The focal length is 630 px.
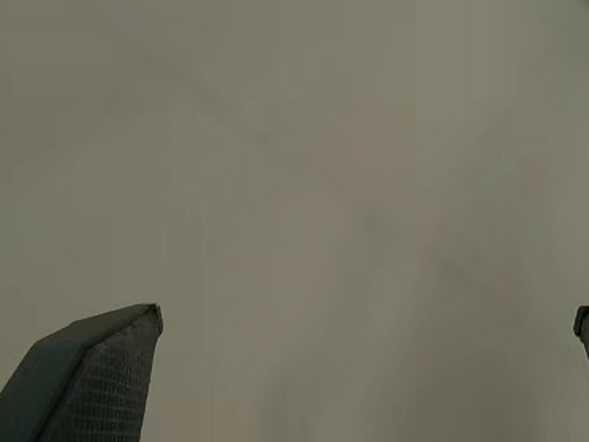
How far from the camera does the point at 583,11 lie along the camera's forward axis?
1.285ft

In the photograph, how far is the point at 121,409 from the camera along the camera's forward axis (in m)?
0.083

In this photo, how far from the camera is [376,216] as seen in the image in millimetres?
274

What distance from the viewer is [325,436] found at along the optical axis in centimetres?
21.6

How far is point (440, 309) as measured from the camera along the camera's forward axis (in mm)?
255

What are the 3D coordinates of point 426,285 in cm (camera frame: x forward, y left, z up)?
(26.0, -5.5, -2.7)

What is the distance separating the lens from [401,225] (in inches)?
10.82

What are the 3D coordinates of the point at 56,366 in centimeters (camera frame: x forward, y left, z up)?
(7.1, 2.7, -1.7)

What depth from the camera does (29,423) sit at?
0.063 metres

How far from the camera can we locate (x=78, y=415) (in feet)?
0.226

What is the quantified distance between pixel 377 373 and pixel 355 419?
2.1 centimetres

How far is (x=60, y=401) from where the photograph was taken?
66 mm

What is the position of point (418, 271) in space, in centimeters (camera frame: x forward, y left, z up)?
(26.4, -5.3, -2.2)
